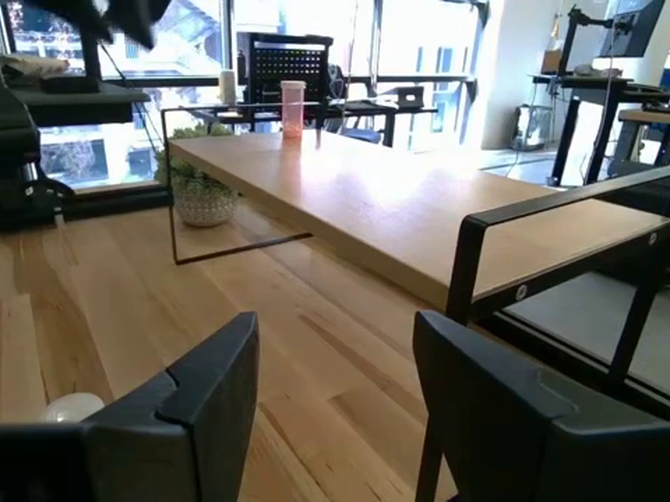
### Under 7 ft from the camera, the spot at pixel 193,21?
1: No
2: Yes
1

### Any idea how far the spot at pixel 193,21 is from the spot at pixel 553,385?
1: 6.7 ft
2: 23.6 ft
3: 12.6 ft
3

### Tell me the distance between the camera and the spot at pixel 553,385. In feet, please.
0.2 ft

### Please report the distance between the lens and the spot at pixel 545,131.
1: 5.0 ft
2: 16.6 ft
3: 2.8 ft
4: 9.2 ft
2

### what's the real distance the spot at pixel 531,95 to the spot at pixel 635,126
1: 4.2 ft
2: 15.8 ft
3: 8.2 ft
3

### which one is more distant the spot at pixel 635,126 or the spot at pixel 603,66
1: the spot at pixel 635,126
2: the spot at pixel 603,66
2

